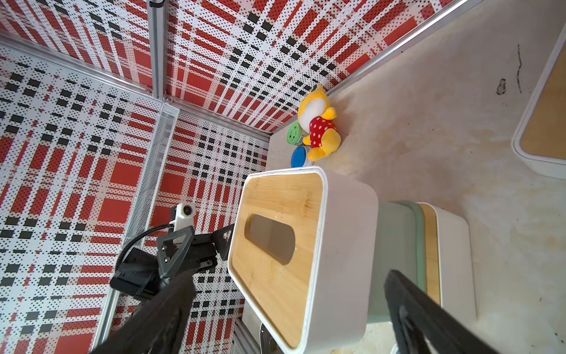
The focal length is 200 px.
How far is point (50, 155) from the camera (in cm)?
58.8
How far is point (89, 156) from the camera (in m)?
0.632
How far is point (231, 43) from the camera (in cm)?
51.1
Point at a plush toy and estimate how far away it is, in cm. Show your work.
Position in the image: (317, 114)
Endpoints: (311, 92), (326, 156)
Size in pixels = √((326 - 311)² + (156 - 92)²) = 66 px
True size ≈ 16.4 cm
Distance = focal length · true size / size in pixels = 200 · 16.4 / 66 = 49.7 cm
